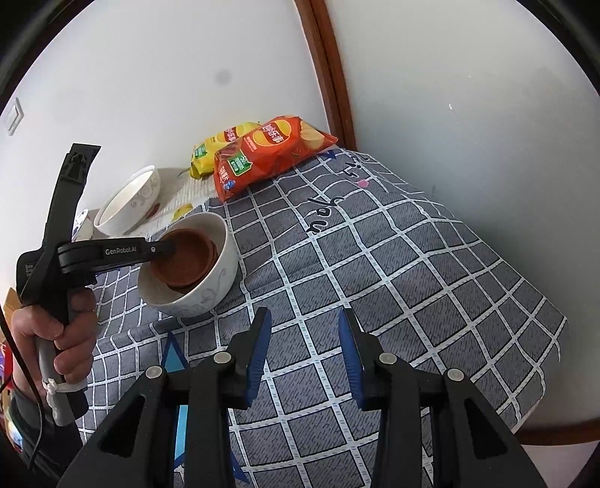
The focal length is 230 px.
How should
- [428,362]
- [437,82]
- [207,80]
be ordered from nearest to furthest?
[428,362], [437,82], [207,80]

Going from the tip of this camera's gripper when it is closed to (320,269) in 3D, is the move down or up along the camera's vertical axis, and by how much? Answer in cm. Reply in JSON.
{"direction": "up", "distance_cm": 2.3}

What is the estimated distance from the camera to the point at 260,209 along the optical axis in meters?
0.314

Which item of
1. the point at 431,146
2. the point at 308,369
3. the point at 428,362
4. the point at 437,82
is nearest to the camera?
the point at 428,362

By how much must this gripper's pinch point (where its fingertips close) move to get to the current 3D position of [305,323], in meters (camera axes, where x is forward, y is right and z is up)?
(0.070, 0.000, -0.023)

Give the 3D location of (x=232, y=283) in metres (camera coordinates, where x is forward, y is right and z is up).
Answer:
(0.224, -0.073, -0.027)

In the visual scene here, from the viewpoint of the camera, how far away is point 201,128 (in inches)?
18.04

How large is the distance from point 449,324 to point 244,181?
1.026 feet

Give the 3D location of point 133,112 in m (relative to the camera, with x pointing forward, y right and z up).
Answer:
(0.352, -0.404, 0.339)

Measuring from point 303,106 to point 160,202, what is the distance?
0.423 m

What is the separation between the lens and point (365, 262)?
222 millimetres

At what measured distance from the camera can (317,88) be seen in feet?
1.574

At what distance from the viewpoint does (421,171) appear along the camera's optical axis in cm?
37.4

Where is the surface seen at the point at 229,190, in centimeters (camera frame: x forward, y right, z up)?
(32.1, -11.2, 9.8)

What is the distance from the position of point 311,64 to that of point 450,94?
14.85 inches

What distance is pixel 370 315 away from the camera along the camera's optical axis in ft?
0.620

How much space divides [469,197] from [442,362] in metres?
0.273

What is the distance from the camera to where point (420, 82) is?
0.248m

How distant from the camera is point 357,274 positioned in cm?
21.7

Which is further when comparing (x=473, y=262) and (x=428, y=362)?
(x=473, y=262)

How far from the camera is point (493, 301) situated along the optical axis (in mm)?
164

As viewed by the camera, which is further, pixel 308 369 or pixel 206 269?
pixel 206 269

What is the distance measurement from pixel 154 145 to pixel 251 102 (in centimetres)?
26.2

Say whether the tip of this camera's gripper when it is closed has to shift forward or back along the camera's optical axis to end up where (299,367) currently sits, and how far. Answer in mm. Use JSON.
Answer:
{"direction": "forward", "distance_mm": 47}

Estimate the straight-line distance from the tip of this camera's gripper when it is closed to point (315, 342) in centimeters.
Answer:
6.9

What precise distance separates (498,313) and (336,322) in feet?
0.518

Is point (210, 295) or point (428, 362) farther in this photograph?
point (210, 295)
